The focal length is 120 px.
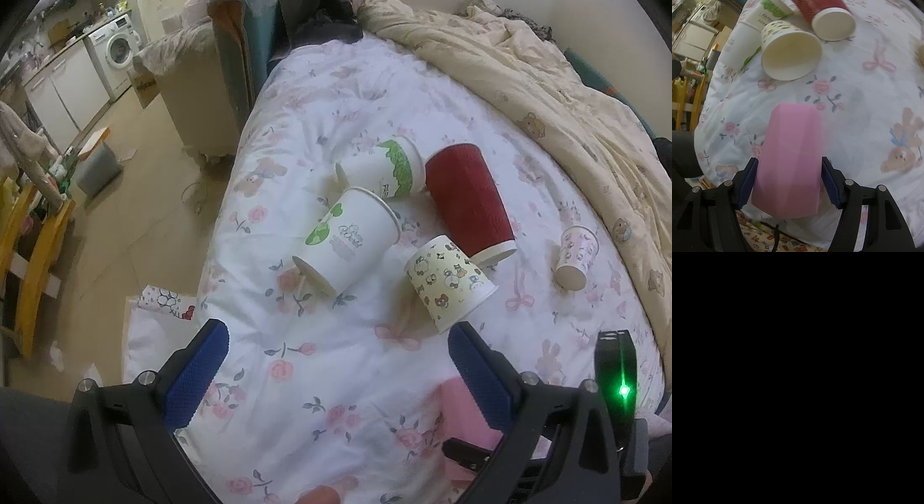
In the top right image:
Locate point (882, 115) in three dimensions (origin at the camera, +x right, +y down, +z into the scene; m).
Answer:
(0.092, -0.012, 0.106)

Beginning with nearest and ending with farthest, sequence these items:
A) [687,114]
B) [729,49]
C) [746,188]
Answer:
[746,188], [729,49], [687,114]

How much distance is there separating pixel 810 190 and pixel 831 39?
7.19 inches

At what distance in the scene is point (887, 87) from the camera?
0.347 feet

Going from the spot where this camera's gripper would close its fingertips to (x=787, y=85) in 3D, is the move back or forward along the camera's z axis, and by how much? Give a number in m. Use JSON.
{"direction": "forward", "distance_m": 0.026}

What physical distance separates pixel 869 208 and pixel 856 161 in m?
0.057

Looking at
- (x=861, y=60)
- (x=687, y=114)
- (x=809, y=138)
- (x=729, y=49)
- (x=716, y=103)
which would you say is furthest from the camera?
(x=687, y=114)

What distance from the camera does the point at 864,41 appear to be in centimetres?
11.8

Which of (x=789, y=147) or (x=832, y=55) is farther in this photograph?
(x=832, y=55)

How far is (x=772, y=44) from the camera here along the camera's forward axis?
9.0cm

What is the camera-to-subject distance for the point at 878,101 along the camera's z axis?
11.0 centimetres

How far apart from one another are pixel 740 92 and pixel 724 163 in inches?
5.12

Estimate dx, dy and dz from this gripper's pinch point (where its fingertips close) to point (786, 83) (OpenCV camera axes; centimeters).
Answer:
(-0.7, -9.8, 2.7)

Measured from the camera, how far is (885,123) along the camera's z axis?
103 millimetres

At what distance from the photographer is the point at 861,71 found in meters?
0.120

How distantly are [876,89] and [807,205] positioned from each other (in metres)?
0.138

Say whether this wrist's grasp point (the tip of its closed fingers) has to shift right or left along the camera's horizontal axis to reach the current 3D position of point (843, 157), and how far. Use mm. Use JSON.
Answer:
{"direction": "right", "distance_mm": 57}

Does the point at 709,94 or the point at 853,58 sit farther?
the point at 709,94

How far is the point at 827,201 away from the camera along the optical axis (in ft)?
0.360

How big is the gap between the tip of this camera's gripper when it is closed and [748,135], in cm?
7.8

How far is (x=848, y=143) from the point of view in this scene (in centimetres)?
11.8

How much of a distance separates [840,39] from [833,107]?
104 millimetres

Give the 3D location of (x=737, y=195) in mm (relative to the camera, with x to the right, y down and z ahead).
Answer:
(-38, 45, 60)

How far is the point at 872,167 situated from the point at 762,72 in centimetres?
19.8

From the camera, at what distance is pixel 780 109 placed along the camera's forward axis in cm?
9.9

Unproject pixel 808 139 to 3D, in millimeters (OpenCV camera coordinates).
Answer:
(9, 11, 96)

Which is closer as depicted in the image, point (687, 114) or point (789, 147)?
point (789, 147)
